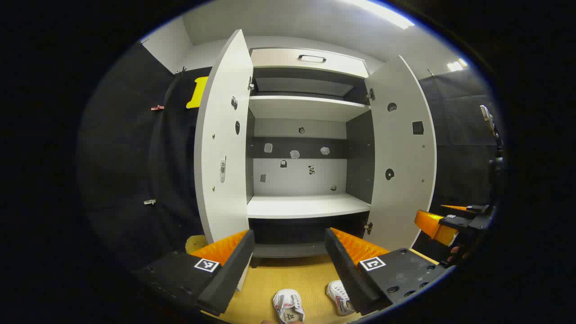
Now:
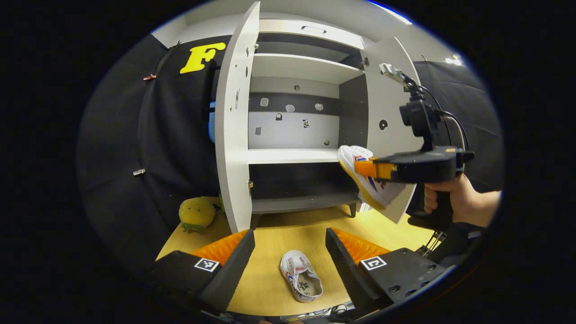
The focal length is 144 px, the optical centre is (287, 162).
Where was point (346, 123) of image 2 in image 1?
[354, 166]
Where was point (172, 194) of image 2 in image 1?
[181, 225]
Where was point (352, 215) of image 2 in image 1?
hidden
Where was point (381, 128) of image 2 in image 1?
[387, 177]
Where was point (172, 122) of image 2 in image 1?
[181, 159]
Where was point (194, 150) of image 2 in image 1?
hidden
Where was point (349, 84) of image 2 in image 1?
[356, 122]
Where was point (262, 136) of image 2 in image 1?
[267, 183]
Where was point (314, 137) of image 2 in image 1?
[321, 183]
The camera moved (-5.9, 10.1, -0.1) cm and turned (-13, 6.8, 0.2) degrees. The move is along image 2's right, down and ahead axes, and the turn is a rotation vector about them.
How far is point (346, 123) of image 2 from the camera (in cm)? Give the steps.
Same point in image 1: (354, 166)
Lens distortion: too large to triangulate
Depth by eye ≈ 65.6 cm
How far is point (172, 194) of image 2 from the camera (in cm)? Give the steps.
Same point in image 1: (181, 225)
Lens distortion: too large to triangulate
Depth by eye ≈ 71.2 cm
